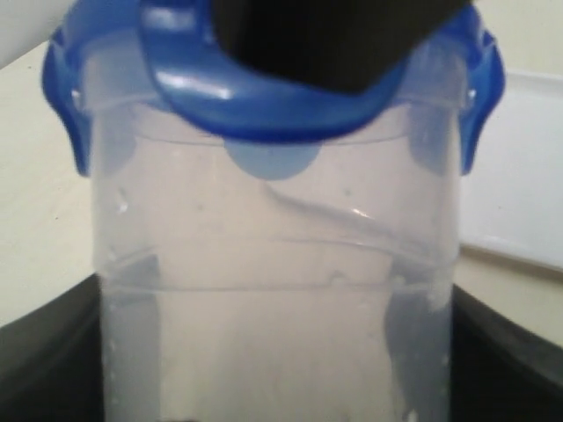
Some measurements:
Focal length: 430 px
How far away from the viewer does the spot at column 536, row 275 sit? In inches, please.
That's 8.6 inches.
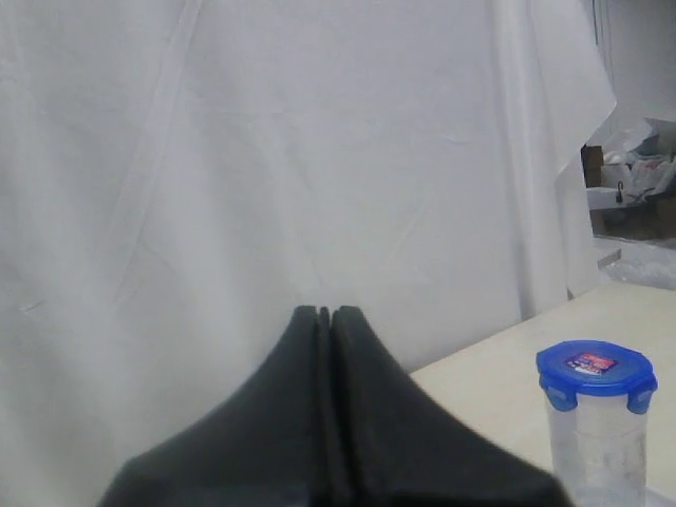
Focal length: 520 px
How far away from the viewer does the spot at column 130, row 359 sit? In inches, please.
That's 24.5 inches.
